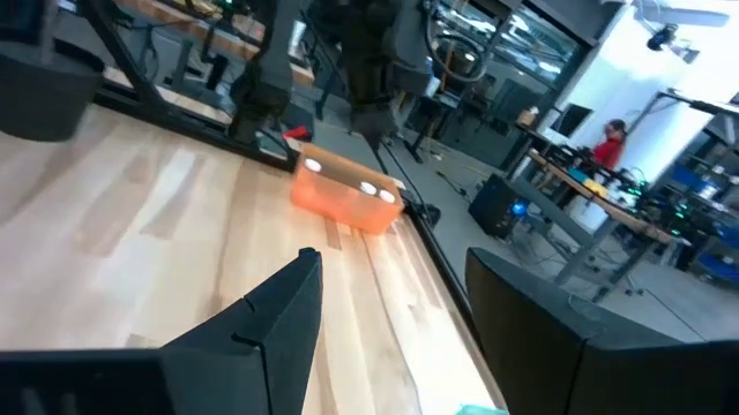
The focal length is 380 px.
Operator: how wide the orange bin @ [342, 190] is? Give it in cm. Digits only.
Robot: 18.3
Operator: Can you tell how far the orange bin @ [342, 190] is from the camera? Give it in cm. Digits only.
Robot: 59.4
